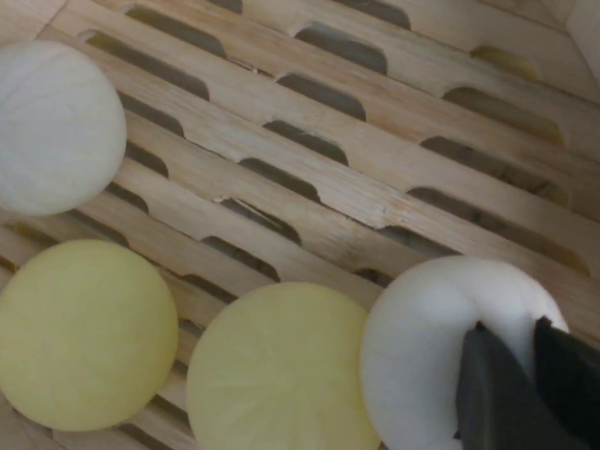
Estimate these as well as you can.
what is distance of the point at (102, 326) to the camera
(in inches) Tell me briefly.
Roughly 6.2 inches.

what is distance of the point at (590, 97) to the camera
(in inches) Tell me briefly.
Roughly 6.0 inches.

what is distance of the point at (214, 304) to the camera
(in inches) Tell me briefly.
Roughly 7.1 inches.

